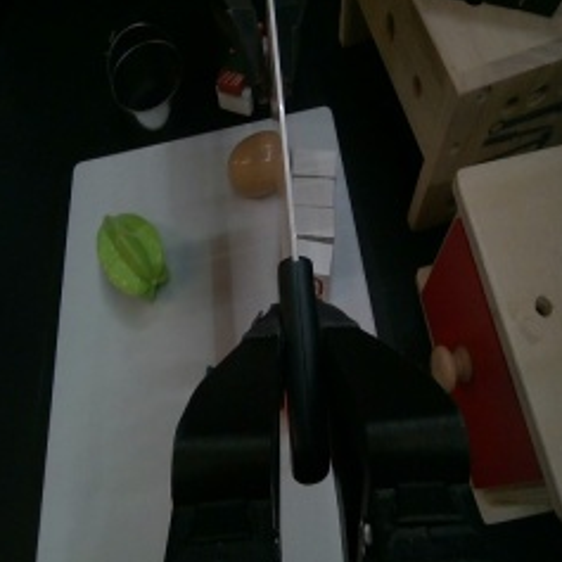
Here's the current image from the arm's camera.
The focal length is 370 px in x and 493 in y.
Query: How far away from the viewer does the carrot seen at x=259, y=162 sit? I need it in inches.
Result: approx. 12.1 inches
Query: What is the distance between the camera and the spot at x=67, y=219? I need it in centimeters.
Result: approx. 35.3 centimeters
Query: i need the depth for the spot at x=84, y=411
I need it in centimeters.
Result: approx. 28.2 centimeters
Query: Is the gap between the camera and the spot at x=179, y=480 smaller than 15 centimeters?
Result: yes
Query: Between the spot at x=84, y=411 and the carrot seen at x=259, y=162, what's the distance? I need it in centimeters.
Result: approx. 20.1 centimeters
